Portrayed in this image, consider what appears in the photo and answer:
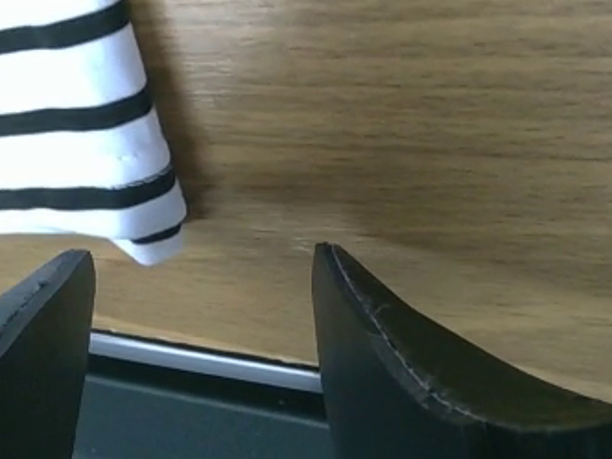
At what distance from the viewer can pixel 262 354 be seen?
196mm

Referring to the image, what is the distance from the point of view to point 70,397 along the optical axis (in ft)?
0.41

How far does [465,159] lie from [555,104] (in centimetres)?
2.0

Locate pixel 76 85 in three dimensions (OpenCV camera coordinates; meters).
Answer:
(-0.048, -0.030, 0.148)

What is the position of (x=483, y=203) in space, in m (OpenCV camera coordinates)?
(0.035, -0.005, 0.151)

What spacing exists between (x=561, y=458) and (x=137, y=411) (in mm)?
196

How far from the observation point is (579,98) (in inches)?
5.23

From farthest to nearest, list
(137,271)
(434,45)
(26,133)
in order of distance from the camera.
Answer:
1. (137,271)
2. (26,133)
3. (434,45)

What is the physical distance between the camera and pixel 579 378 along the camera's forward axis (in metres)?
0.17

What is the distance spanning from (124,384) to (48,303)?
4.74 inches

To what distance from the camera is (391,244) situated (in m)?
0.16

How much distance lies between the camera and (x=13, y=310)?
0.338 ft

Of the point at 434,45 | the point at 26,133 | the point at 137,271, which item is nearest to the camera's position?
the point at 434,45

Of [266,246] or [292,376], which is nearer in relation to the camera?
[266,246]

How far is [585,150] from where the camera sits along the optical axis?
0.14 meters

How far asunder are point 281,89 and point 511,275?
0.203 ft

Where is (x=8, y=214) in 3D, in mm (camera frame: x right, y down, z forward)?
(-73, -3, 172)

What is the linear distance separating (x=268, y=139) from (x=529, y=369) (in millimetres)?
79

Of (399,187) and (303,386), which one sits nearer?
(399,187)

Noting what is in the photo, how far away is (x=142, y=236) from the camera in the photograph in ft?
0.53

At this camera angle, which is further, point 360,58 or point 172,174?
point 172,174

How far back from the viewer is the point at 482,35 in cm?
13.1
